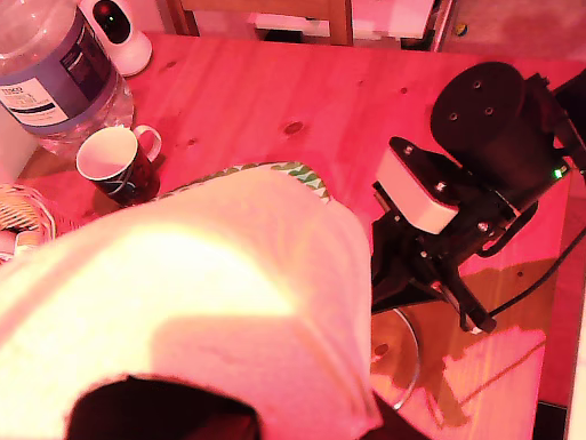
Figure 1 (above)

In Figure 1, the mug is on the left.
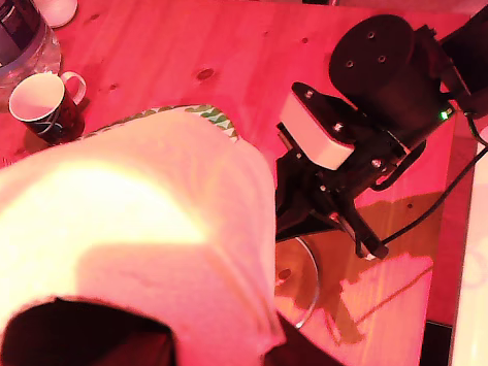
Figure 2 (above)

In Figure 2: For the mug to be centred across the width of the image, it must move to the right.
